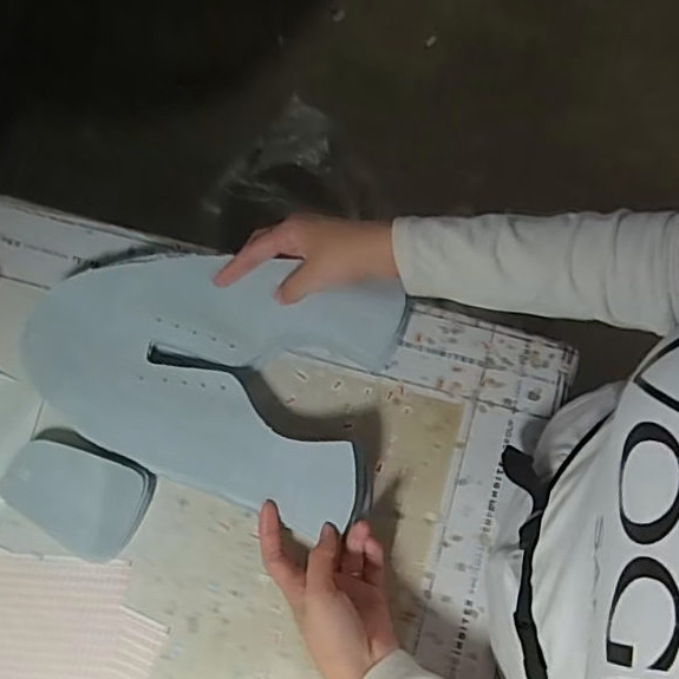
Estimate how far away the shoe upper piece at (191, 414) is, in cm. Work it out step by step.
Edges: (23, 363), (354, 448)
Physical size ~ 26.5 cm
Apparent size = sqrt((354 - 23)**2 + (448 - 363)**2) = 342 px
Focal length ~ 680 px
Depth = focal length * physical size / apparent size = 680 * 26.5 / 342 = 52.7 cm
